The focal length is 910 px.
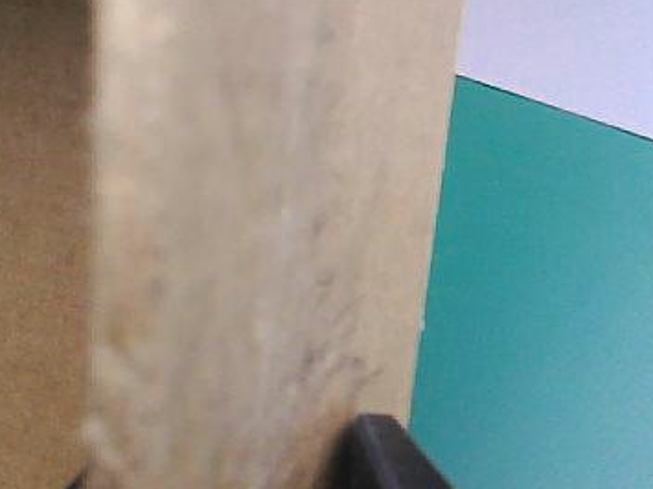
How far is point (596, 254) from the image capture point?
20.82 inches

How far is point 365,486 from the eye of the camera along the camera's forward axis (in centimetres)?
10.4

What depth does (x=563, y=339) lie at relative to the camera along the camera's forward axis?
50.1 cm

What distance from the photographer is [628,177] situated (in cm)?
55.7

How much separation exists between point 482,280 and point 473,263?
13 millimetres

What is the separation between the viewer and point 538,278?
526 millimetres

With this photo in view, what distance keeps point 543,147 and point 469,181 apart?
1.98 inches

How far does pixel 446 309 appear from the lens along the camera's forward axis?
52.4 cm

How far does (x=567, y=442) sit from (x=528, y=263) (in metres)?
0.109

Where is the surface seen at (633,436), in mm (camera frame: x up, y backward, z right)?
(-94, -464, 150)

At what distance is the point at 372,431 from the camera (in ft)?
0.371

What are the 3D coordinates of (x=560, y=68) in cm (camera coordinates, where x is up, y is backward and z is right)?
(11.7, -62.1, 15.4)

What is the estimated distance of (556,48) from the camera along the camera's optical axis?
2.079 ft

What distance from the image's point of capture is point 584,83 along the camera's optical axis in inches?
23.99

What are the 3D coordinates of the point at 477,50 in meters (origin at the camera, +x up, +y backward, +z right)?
(0.136, -0.648, 0.105)

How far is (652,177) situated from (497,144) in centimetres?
9.2
